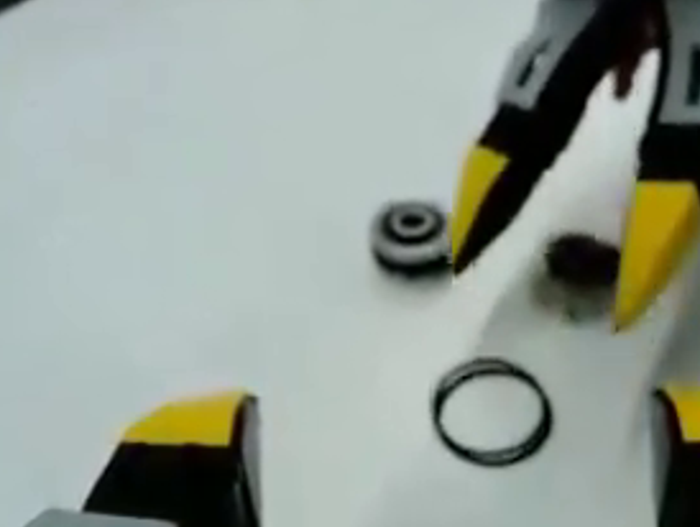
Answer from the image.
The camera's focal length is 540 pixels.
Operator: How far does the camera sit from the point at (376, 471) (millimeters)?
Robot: 190 millimeters
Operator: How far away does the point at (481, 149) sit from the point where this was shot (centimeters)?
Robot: 20.7 centimeters
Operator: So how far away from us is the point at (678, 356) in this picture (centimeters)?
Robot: 19.9 centimeters
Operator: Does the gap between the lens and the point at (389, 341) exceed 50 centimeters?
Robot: no
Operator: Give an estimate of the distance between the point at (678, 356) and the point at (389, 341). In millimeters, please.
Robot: 124 millimeters
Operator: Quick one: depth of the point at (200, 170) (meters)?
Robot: 0.346 meters
